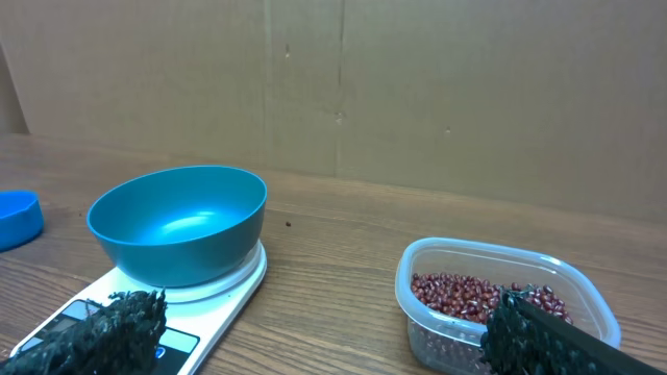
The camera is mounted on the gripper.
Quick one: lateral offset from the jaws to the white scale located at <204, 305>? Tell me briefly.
11.8 cm left, roughly.
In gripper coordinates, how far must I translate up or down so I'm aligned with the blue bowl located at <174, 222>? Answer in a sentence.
It's 13.3 cm down.
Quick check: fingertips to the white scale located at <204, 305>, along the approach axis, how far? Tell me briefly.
Estimated 16.5 cm.
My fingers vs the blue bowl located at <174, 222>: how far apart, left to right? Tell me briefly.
About 18.6 cm left, I think.
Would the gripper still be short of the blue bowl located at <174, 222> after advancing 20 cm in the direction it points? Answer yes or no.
Yes
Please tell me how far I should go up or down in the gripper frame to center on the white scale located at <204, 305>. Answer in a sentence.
It's 16.0 cm down.
